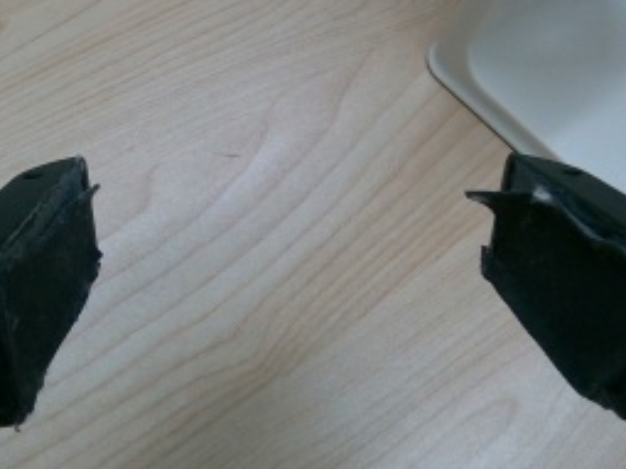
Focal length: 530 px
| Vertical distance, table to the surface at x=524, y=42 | 16 mm |
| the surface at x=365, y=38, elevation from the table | 0 mm |
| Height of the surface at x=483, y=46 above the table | 19 mm |
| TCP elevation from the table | 76 mm |
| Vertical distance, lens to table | 168 mm |
